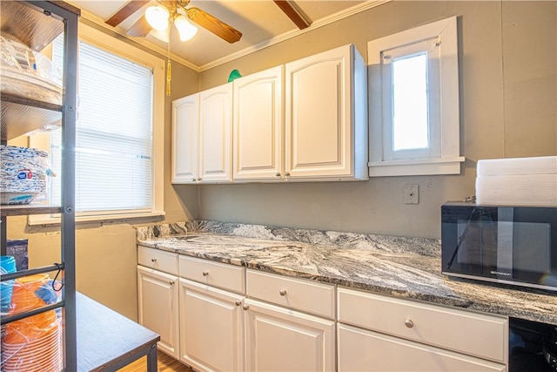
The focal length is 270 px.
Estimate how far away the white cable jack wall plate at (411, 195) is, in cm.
167.4
